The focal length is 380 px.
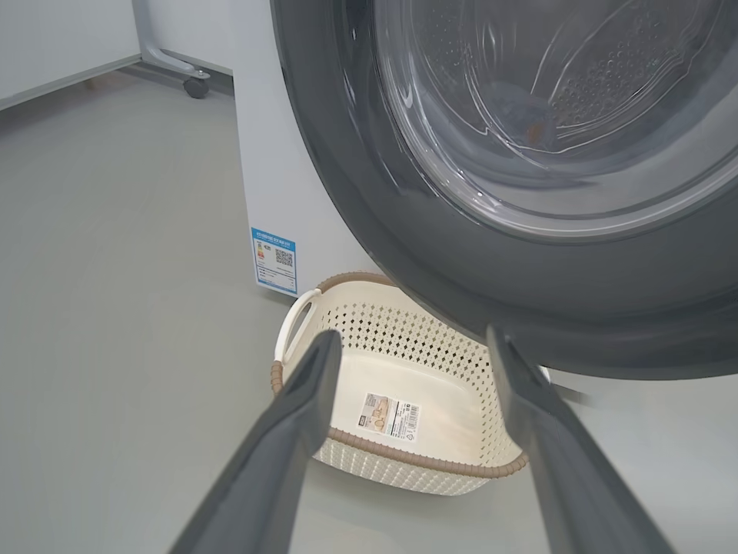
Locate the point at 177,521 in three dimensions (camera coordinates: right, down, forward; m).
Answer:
(-0.189, 0.242, 0.395)

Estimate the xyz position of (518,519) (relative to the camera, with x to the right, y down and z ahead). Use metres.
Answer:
(0.175, 0.285, 0.431)

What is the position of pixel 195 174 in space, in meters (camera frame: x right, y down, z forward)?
(-0.347, -0.207, 0.801)

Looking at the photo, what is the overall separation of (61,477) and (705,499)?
0.78 m

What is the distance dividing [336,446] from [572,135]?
14.49 inches

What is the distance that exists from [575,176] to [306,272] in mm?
355

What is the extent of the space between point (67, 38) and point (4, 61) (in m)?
0.14

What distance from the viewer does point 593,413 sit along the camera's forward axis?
1.776 feet

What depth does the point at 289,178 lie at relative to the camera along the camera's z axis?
448 mm

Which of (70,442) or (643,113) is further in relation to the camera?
(70,442)

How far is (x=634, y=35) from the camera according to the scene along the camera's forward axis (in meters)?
0.28

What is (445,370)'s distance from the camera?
53.5cm

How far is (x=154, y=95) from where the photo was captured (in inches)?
39.77

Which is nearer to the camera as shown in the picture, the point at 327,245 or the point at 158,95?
the point at 327,245

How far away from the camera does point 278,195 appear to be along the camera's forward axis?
18.42 inches

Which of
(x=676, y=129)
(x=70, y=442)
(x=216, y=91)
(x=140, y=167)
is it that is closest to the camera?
(x=676, y=129)

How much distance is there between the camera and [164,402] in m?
0.48

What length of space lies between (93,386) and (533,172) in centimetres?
55.7

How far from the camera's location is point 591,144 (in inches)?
13.42

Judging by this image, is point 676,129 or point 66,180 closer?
point 676,129

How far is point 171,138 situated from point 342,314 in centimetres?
65.3

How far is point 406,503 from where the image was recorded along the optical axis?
1.411 ft

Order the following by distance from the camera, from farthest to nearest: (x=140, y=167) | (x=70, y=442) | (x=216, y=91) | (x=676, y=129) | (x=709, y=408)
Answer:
(x=216, y=91) → (x=140, y=167) → (x=709, y=408) → (x=70, y=442) → (x=676, y=129)
